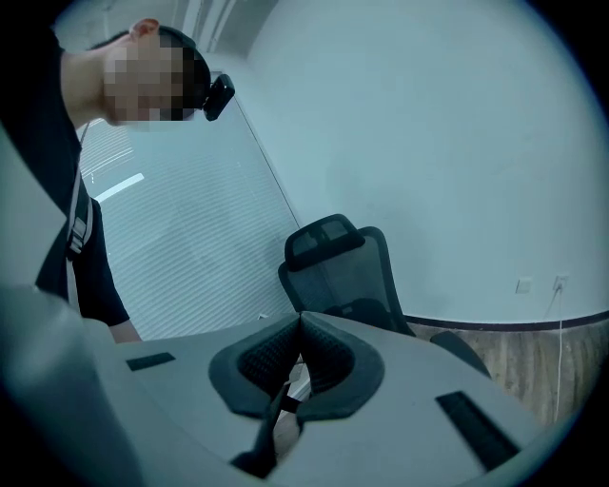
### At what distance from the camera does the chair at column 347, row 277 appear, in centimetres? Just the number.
60.0

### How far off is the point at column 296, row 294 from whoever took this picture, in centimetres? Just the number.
66.9

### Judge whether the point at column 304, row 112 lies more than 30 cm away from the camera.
Yes

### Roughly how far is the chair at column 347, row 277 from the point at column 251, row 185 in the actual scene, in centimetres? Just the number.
66.4

